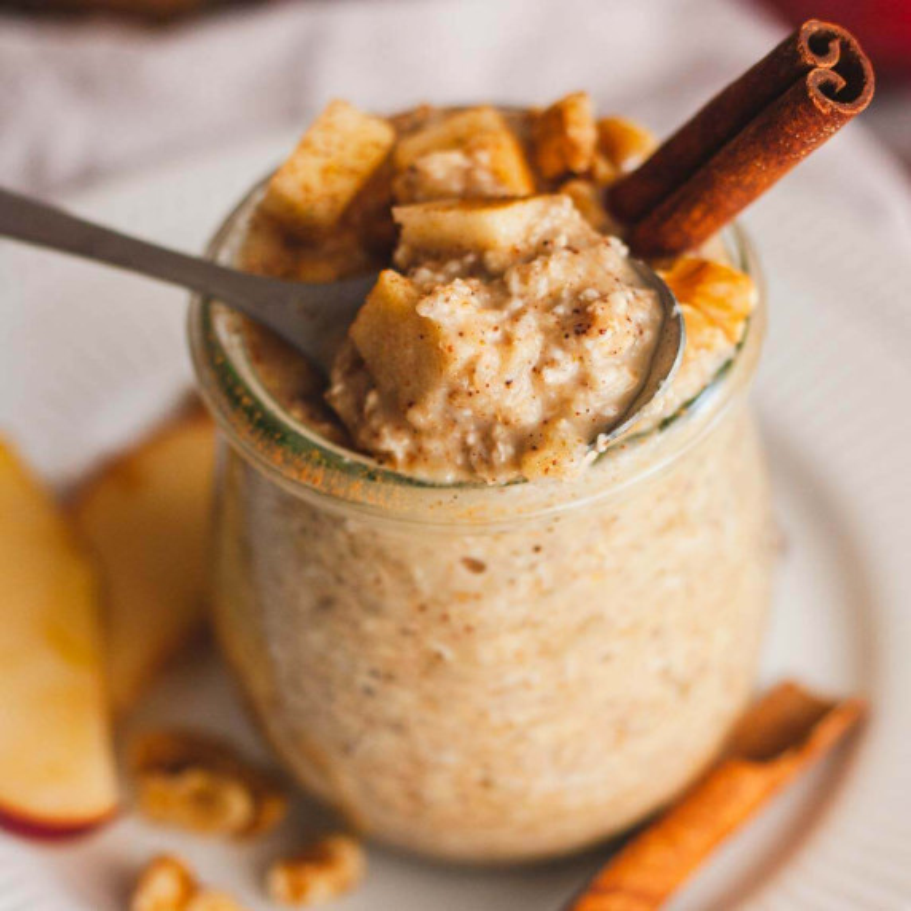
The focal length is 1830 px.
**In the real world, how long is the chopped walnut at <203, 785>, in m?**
0.024m.

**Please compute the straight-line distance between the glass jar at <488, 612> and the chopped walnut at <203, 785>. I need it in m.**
0.070m.

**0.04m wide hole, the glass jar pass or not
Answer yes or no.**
No.

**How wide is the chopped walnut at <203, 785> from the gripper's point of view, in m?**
0.014m.

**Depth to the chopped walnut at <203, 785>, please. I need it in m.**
0.271m.

